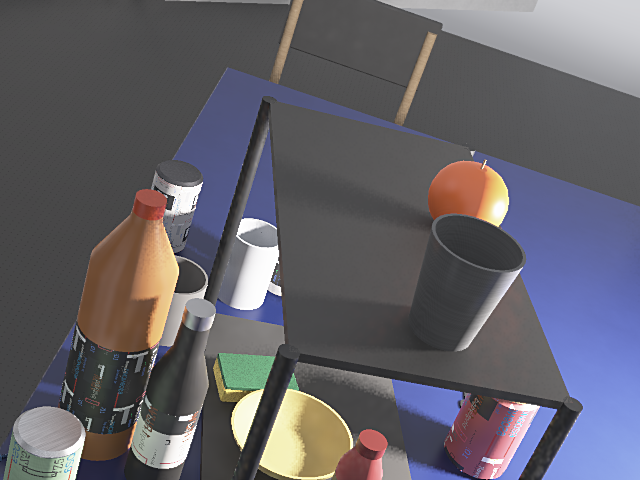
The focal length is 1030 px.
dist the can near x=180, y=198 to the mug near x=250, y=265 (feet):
0.5
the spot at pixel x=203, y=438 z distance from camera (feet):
3.8
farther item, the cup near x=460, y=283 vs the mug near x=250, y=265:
mug
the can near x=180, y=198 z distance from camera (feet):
4.6
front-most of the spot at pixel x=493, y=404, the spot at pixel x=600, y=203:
spot at pixel x=493, y=404
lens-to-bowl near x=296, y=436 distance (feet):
4.0
